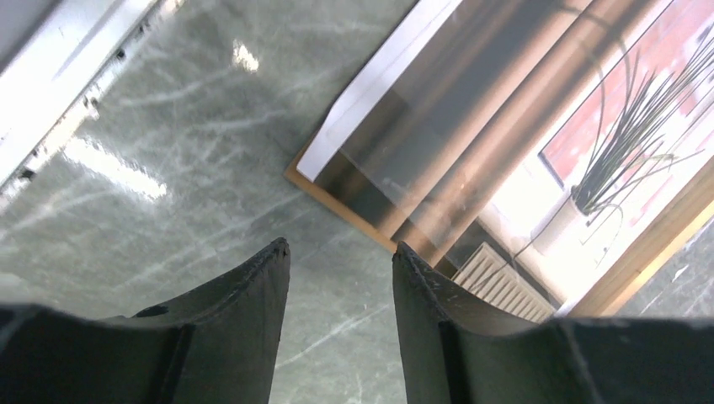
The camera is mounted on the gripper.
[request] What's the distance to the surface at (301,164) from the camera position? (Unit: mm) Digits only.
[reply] 188
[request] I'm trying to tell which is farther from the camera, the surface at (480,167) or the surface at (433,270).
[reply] surface at (480,167)
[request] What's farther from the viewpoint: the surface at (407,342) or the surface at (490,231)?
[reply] surface at (490,231)
